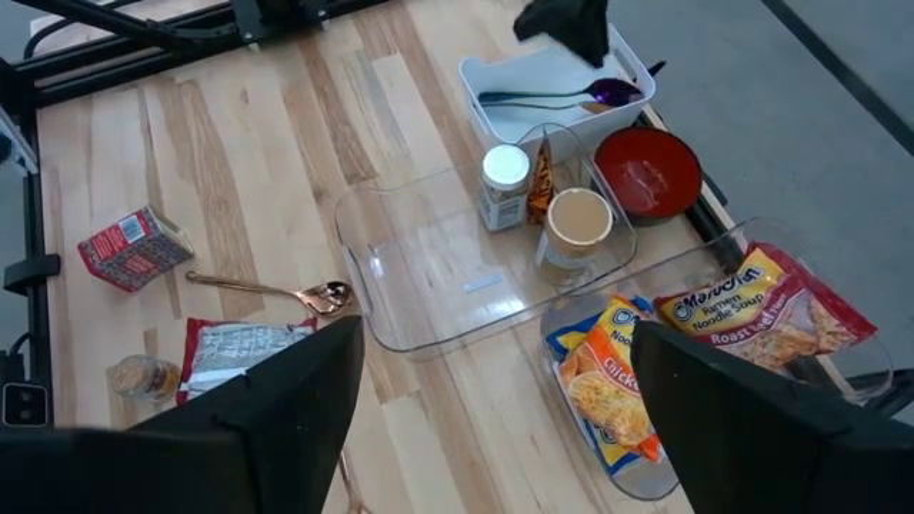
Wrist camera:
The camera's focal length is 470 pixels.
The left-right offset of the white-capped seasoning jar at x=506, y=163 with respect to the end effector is 3.6 centimeters right.
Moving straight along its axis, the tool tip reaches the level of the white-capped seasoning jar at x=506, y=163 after 35.9 centimeters.
